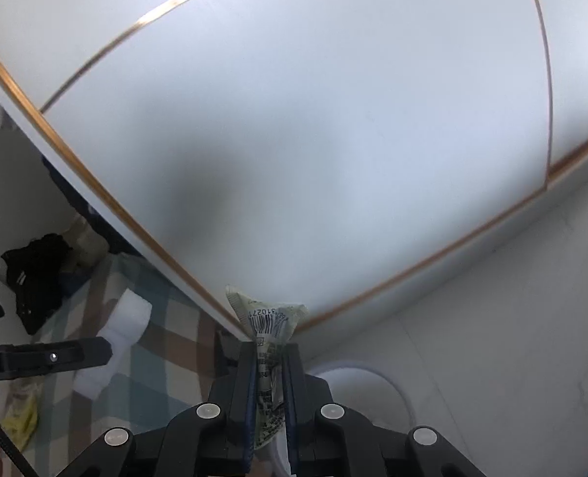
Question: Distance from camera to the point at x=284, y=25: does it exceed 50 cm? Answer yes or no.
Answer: no

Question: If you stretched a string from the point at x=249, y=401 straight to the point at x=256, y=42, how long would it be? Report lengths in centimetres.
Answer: Estimated: 31.6 cm.

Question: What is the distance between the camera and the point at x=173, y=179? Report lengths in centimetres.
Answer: 33.2 cm from the camera.

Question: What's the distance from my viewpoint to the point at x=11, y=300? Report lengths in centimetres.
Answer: The point at x=11, y=300 sits about 102.7 cm away.

